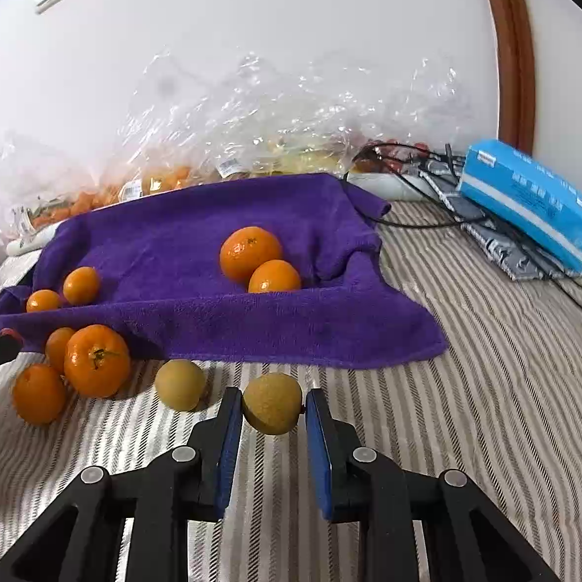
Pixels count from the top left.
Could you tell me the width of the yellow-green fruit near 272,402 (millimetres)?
22 mm
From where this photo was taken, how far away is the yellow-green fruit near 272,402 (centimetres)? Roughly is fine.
11 cm
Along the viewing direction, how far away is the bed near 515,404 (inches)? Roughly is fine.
5 in
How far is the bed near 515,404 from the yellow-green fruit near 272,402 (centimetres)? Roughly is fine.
14 cm
